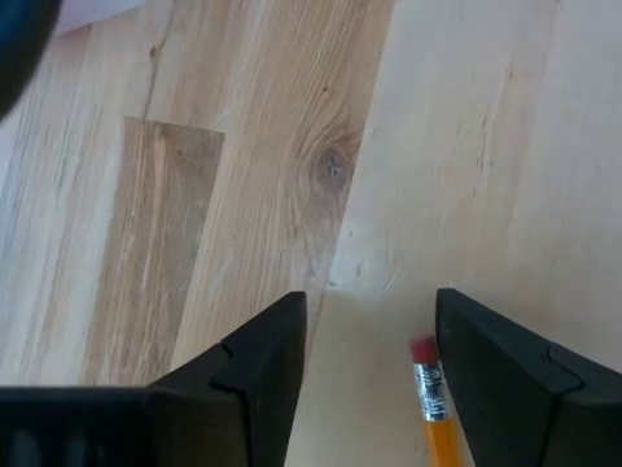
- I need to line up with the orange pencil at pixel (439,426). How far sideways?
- right: 1.7 cm
